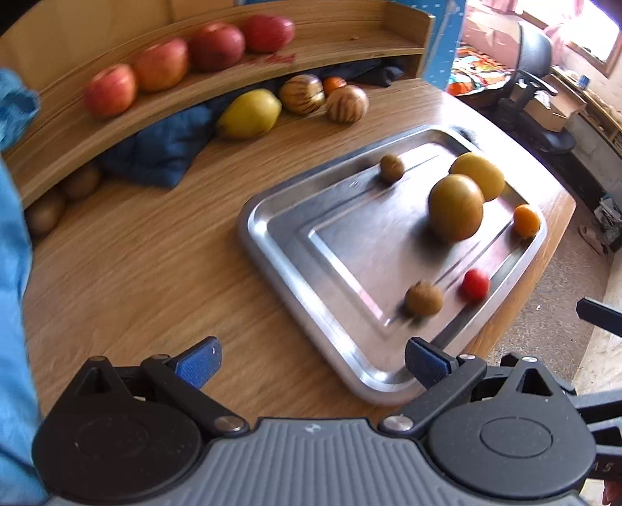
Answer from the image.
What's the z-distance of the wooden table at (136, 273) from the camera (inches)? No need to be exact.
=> 9
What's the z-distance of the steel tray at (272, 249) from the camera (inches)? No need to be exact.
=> 9
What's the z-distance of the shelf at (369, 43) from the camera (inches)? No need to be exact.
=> 14
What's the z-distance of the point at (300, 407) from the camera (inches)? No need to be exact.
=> 7
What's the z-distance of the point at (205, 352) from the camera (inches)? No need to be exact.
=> 5
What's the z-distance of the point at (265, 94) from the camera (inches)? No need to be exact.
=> 11
